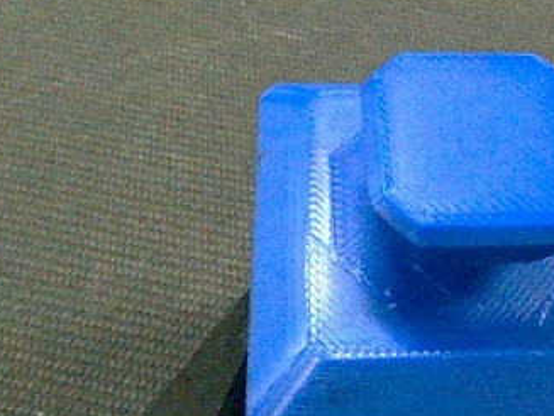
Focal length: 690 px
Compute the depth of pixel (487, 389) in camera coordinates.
2.6 inches

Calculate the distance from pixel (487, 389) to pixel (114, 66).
5.9 inches

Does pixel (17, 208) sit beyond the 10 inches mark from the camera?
Nope

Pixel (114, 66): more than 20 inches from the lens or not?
Nope

